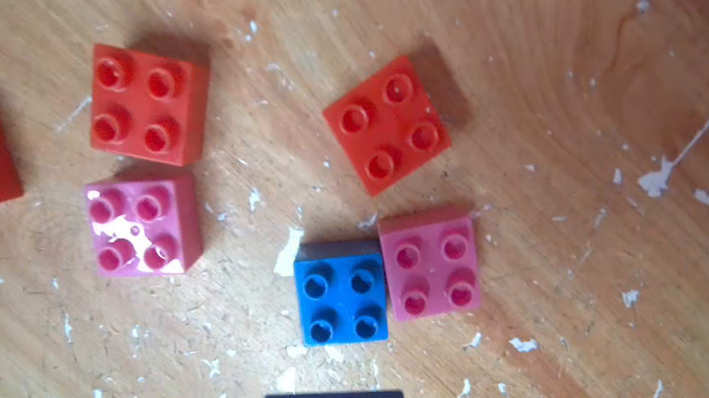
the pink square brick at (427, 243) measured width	1.3 in
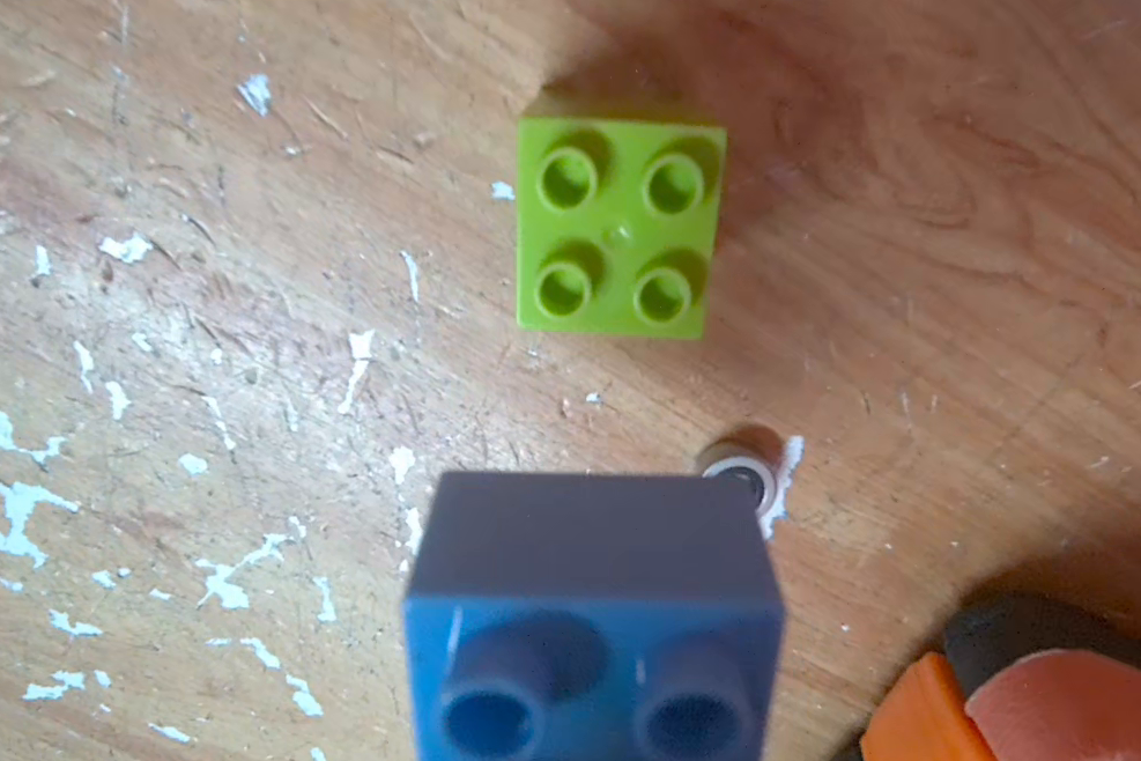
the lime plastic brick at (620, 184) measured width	1.2 in
